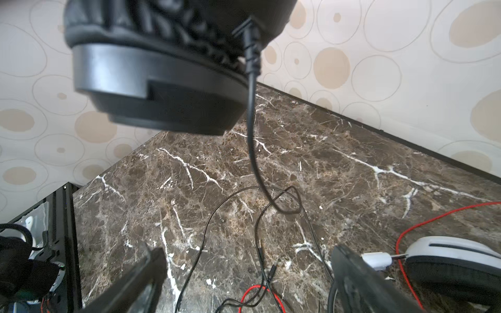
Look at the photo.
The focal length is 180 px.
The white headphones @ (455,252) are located 26.9 centimetres from the end effector's fingertips.
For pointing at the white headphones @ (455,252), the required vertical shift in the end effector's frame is down.
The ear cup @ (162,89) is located 8.7 centimetres from the end effector's fingertips.
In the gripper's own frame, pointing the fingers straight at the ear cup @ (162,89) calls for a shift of 3.7 centimetres to the left and 7.7 centimetres up.
